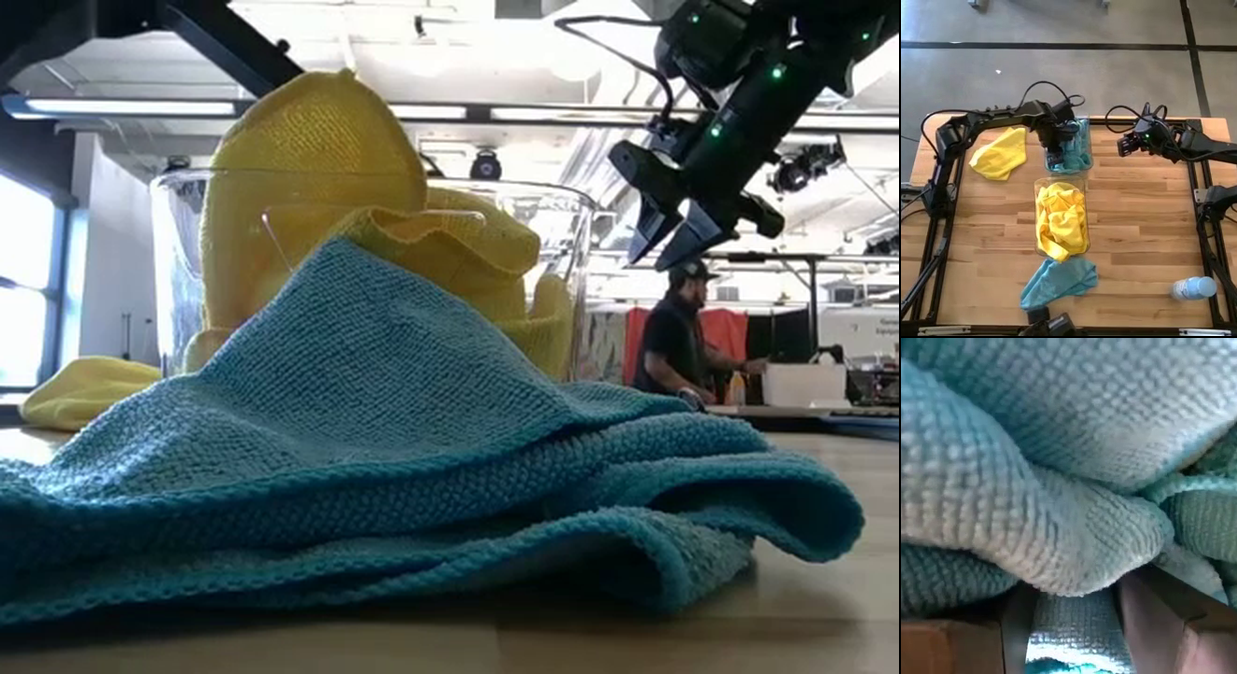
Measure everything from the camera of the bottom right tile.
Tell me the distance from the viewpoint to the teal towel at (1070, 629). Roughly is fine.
Seen from the camera, the teal towel at (1070, 629) lies at a depth of 0.09 metres.
